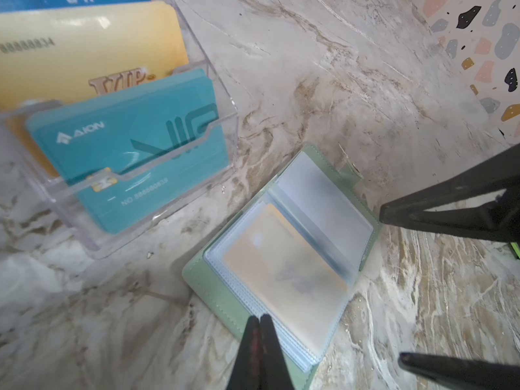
camera range to the mint-green booklet at (281, 264) ... 152 mm
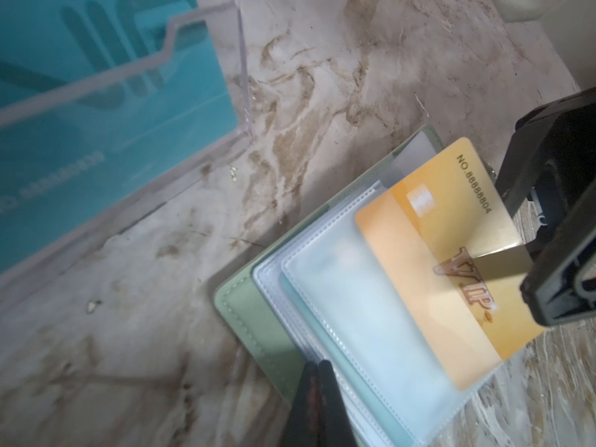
camera range to the golden yellow credit card ... 100 mm
